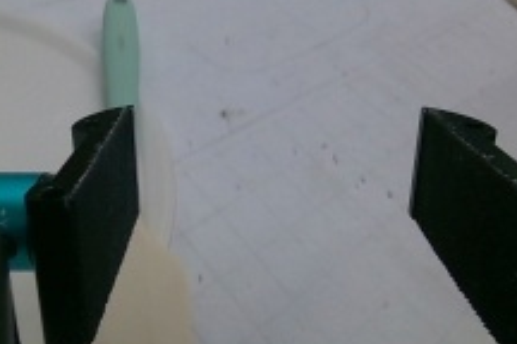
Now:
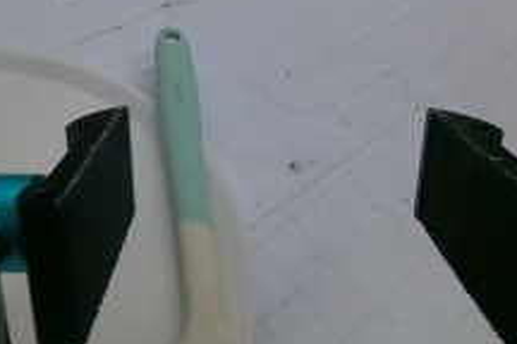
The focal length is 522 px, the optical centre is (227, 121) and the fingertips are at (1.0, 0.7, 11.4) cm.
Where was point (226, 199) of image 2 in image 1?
[159, 138]
